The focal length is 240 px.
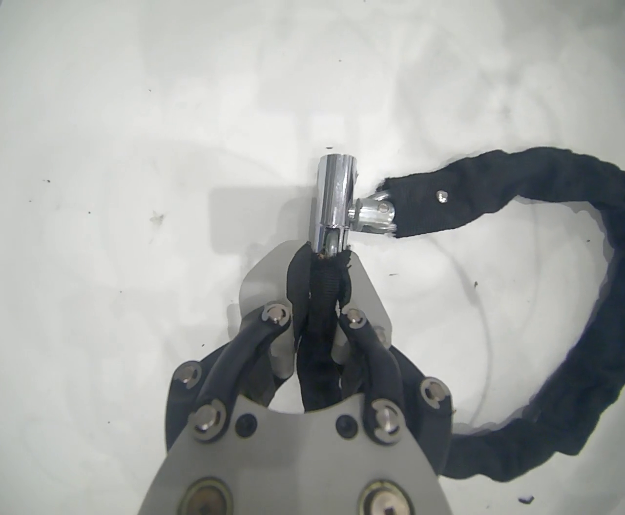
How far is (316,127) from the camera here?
0.121 m

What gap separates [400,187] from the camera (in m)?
0.112

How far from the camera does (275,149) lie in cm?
12.4

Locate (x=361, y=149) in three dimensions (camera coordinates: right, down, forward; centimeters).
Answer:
(3.3, -5.9, 12.0)

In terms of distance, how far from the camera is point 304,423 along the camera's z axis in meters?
0.057

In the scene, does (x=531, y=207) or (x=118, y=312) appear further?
(x=118, y=312)

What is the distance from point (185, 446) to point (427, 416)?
63mm

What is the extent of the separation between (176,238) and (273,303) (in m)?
0.081

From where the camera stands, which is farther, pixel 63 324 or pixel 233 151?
pixel 63 324

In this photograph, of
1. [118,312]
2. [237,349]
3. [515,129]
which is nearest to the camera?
[237,349]

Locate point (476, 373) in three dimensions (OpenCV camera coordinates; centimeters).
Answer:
(10.4, 6.6, 13.0)

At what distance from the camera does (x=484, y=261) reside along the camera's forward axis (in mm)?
123

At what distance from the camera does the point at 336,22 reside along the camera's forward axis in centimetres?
11.3

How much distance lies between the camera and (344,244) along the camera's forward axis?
0.119m

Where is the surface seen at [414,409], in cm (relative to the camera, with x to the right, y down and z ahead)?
(3.4, 4.3, 6.6)

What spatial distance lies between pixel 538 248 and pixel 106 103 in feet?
0.847

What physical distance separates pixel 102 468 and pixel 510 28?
39.6 cm

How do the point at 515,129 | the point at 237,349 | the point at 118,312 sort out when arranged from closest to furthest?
the point at 237,349
the point at 515,129
the point at 118,312

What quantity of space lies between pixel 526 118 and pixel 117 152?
22.6 centimetres

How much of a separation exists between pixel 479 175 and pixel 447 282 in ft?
0.183

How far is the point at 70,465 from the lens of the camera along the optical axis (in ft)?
0.548

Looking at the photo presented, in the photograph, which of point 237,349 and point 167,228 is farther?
point 167,228

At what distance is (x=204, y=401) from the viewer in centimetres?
6.1
